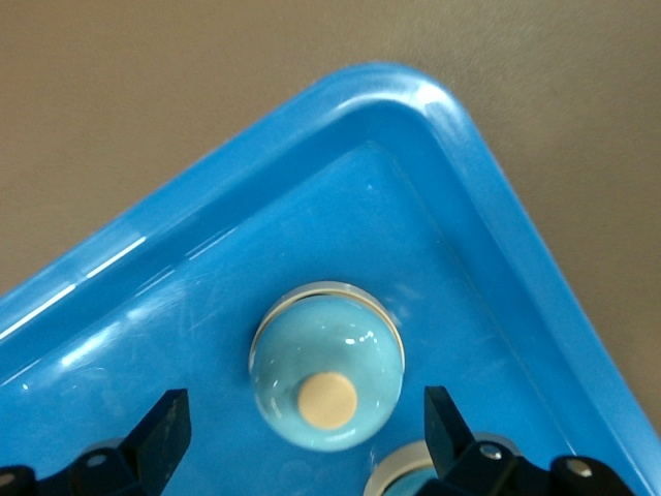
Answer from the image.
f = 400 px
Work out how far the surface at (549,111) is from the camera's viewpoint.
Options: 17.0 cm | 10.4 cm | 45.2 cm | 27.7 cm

17.0 cm

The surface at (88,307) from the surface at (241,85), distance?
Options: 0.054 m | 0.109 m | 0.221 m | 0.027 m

0.109 m

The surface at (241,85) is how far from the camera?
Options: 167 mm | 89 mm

167 mm

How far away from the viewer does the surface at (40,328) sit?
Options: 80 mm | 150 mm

150 mm

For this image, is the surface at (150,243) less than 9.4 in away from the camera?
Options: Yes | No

Yes

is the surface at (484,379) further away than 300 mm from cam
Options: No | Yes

No

